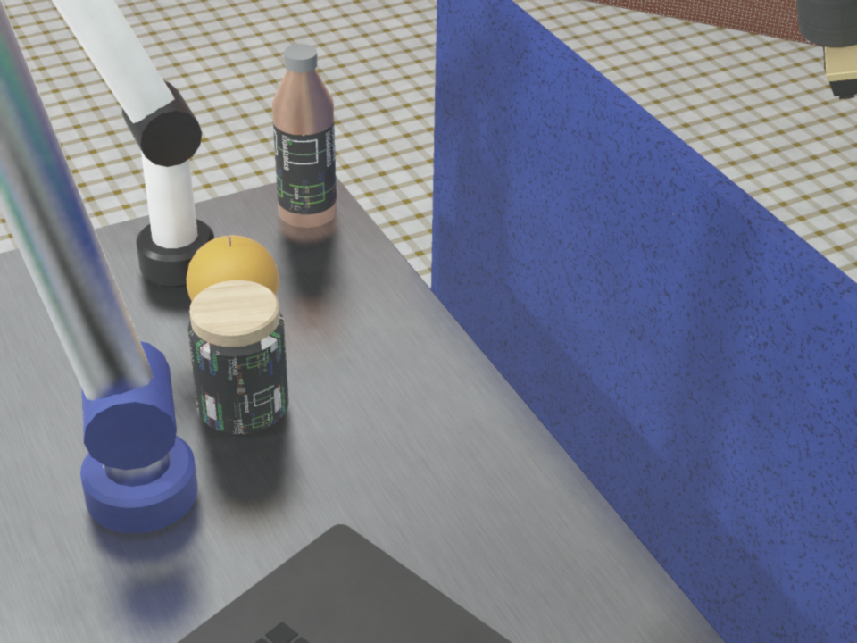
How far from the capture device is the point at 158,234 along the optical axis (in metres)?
1.28

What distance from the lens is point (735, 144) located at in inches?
119.60

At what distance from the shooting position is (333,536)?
105.2 centimetres

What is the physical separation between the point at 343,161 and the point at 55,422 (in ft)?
6.08

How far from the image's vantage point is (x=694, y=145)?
303.3 centimetres

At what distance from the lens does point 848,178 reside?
2.94 m

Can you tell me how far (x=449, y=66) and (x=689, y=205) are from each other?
1.326ft

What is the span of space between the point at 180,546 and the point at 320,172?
427 mm

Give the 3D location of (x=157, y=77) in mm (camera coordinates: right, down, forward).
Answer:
(-226, -203, 1195)

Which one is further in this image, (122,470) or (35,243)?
(122,470)

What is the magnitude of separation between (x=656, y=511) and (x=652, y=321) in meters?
0.19

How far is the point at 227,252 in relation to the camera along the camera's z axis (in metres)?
1.22

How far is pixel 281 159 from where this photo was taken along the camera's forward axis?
4.402 ft

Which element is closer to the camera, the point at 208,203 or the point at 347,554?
the point at 347,554

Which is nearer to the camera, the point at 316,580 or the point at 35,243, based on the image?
the point at 35,243

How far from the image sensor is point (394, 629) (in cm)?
98.6

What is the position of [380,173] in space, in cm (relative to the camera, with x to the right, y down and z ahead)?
(-9.7, -30.2, 292.8)

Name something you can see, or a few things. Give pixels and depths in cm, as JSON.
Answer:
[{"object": "bottle", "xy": [304, 142], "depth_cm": 132.1}]
